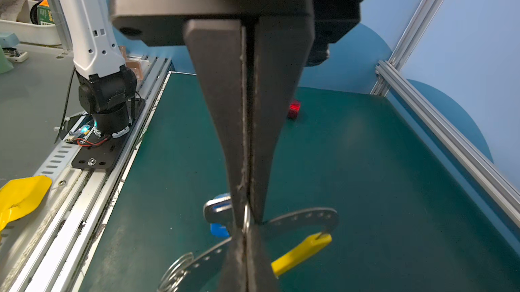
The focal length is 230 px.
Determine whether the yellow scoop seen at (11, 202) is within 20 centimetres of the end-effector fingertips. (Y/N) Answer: N
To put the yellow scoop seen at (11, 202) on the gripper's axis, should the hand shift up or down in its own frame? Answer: down
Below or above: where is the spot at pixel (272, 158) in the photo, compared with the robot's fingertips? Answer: above
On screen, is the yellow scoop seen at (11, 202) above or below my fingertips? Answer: above
